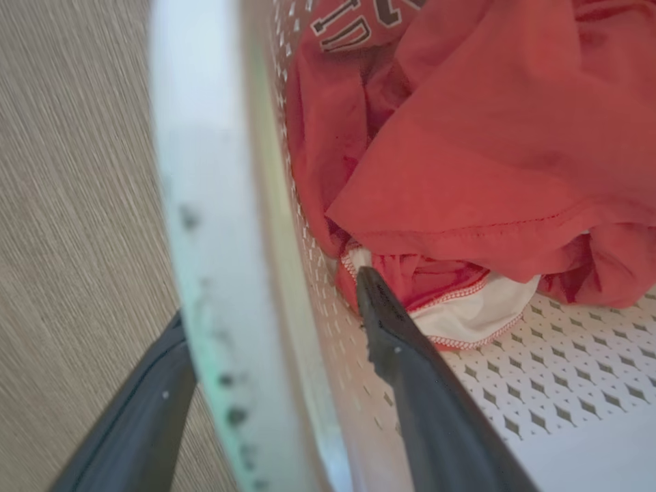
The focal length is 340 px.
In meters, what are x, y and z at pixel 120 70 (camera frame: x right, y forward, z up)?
(-0.110, 0.164, 0.094)

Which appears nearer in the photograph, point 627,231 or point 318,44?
point 318,44

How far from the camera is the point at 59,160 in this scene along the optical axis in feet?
0.56

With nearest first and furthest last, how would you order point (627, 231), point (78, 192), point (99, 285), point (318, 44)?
1. point (318, 44)
2. point (627, 231)
3. point (78, 192)
4. point (99, 285)

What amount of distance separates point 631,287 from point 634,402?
0.06m

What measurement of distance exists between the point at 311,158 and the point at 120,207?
127mm

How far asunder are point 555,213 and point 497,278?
0.139 ft

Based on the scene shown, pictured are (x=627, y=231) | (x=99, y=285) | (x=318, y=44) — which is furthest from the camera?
(x=99, y=285)

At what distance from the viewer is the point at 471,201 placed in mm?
132

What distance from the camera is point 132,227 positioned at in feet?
0.63

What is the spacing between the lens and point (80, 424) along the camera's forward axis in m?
0.23

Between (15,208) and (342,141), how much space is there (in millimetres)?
192

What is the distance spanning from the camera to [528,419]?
0.15 m

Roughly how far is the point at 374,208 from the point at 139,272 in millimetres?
159

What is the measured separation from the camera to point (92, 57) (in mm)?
159

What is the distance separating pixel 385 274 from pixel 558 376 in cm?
9.3

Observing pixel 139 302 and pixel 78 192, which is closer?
pixel 78 192

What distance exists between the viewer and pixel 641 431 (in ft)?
0.45

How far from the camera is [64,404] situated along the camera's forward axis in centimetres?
22.7

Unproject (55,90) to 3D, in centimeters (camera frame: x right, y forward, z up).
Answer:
(-14.5, 16.1, 8.3)

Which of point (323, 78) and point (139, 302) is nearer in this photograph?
point (323, 78)

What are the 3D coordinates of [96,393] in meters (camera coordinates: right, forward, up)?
(-0.167, 0.227, -0.107)

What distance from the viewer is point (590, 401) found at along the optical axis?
150mm
